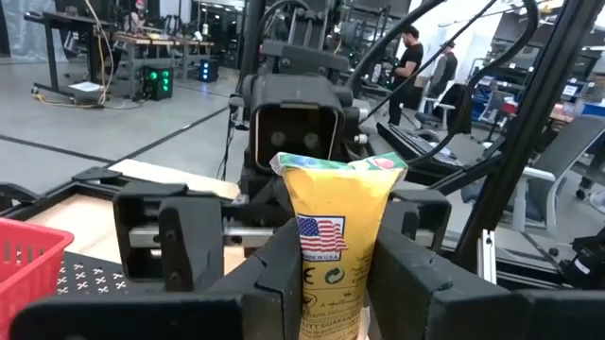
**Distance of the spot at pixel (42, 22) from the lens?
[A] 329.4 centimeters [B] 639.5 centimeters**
[A]

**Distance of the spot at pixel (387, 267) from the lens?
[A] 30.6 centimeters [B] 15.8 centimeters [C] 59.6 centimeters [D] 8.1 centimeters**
[D]

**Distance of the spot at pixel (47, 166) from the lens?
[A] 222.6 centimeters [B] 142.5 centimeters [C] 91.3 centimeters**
[A]

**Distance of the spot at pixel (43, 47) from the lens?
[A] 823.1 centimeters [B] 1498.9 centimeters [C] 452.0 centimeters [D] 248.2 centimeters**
[C]

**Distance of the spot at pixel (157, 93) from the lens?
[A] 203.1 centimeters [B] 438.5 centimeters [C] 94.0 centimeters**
[B]

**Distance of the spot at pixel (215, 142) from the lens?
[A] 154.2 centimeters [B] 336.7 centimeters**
[B]

